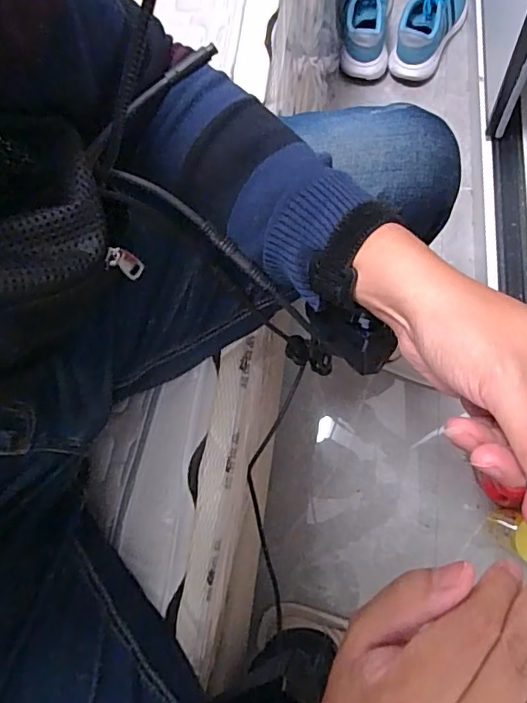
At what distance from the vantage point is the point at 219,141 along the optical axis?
1.134ft

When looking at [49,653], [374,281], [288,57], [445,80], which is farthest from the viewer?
[445,80]

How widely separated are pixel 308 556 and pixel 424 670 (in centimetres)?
73.4

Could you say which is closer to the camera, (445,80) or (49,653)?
(49,653)

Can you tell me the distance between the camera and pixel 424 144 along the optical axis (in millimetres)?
408

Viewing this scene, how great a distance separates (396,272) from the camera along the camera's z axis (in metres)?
0.286

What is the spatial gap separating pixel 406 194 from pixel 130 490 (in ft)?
1.190

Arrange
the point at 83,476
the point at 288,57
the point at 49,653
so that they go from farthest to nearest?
1. the point at 288,57
2. the point at 83,476
3. the point at 49,653

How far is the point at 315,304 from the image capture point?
13.57 inches

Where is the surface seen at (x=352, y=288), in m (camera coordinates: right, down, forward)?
(0.058, -0.041, 0.317)

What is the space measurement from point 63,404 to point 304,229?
0.803 ft

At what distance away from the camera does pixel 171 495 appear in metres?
0.507

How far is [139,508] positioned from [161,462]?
44 millimetres

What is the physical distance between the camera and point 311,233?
1.039 feet

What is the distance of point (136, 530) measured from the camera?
20.00 inches

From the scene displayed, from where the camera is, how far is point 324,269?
31.9 centimetres

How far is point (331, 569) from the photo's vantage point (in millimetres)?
897

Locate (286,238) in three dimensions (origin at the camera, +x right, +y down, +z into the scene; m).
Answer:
(0.017, -0.072, 0.323)

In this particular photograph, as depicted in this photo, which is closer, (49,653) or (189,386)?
(49,653)

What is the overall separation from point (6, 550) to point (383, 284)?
339 mm

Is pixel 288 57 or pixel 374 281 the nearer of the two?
pixel 374 281

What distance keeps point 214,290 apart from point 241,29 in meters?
0.361

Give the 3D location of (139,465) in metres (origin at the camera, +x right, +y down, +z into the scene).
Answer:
(-0.108, 0.102, 0.521)
